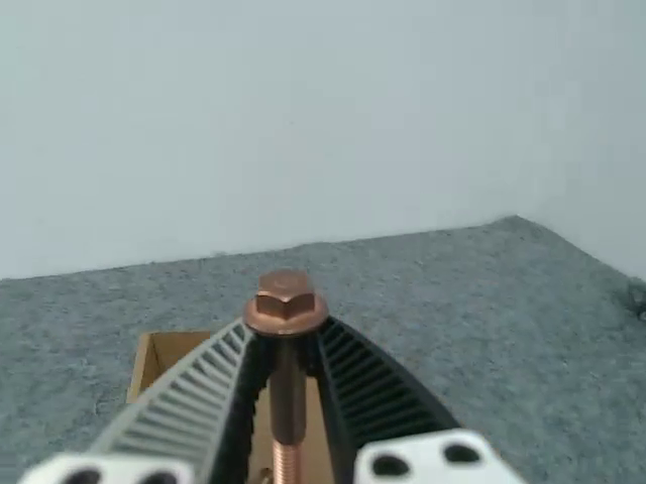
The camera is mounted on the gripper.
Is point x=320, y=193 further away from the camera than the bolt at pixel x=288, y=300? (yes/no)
yes
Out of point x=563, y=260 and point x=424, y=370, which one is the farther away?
point x=563, y=260
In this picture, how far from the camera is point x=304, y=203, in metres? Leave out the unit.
0.588
